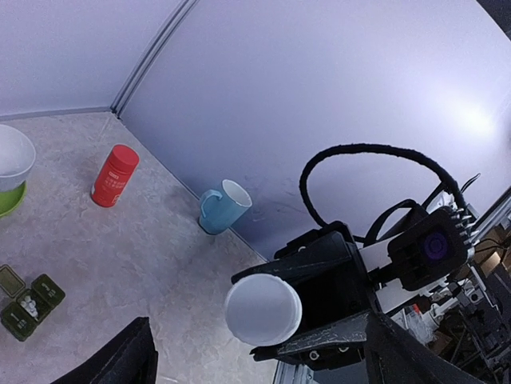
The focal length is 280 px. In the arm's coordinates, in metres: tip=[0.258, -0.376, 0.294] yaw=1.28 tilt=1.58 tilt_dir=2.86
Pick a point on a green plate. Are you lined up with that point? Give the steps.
Green plate: at (11, 199)
Where the gripper would land, going straight down: (253, 336)
Offset right in the image: about -0.250 m
Offset up in the image: about 0.209 m
Image right, in the arm's axes = (cos(yaw), sin(yaw)) = (cos(1.28), sin(1.28)) = (0.287, 0.958)
Image up, in the arm's axes = (-sin(yaw), cos(yaw)) = (-0.958, 0.287)
Move = offset right * image right + offset up * image up = -0.250 * (0.287, 0.958) + 0.209 * (-0.958, 0.287) = (-0.272, -0.180) m
Target = tip + move = (0.258, -0.376) + (-0.272, -0.180) = (-0.014, -0.556) m
Distance to move = sqrt((-0.272)^2 + (-0.180)^2) = 0.326 m
Lined up (within 0.02 m)? 0.326 >= 0.02, so no
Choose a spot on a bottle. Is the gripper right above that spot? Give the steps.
Bottle: at (121, 163)
Where the gripper would land, going straight down: (253, 336)
Offset right in the image: about -0.139 m
Offset up in the image: about 0.333 m
Image right, in the arm's axes = (cos(yaw), sin(yaw)) = (cos(1.28), sin(1.28)) = (0.287, 0.958)
Image up, in the arm's axes = (-sin(yaw), cos(yaw)) = (-0.958, 0.287)
Move = offset right * image right + offset up * image up = -0.139 * (0.287, 0.958) + 0.333 * (-0.958, 0.287) = (-0.359, -0.038) m
Target = tip + move = (0.258, -0.376) + (-0.359, -0.038) = (-0.101, -0.414) m
Distance to move = sqrt((-0.359)^2 + (-0.038)^2) = 0.361 m
Lined up (within 0.02 m)? 0.361 >= 0.02, so no
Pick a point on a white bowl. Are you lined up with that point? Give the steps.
White bowl: at (17, 147)
Where the gripper would land, going straight down: (253, 336)
Offset right in the image: about -0.297 m
Offset up in the image: about 0.256 m
Image right, in the arm's axes = (cos(yaw), sin(yaw)) = (cos(1.28), sin(1.28)) = (0.287, 0.958)
Image up, in the arm's axes = (-sin(yaw), cos(yaw)) = (-0.958, 0.287)
Move = offset right * image right + offset up * image up = -0.297 * (0.287, 0.958) + 0.256 * (-0.958, 0.287) = (-0.330, -0.211) m
Target = tip + move = (0.258, -0.376) + (-0.330, -0.211) = (-0.072, -0.587) m
Distance to move = sqrt((-0.330)^2 + (-0.211)^2) = 0.392 m
Lined up (within 0.02 m)? 0.392 >= 0.02, so no
